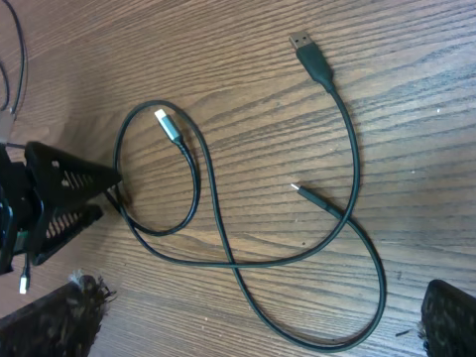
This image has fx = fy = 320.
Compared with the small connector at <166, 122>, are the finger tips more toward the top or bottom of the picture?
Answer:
Bottom.
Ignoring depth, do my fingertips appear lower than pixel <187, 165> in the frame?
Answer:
Yes.
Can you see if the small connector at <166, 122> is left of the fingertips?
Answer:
Yes.
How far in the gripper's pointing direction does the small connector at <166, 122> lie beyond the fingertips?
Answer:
21.1 centimetres.
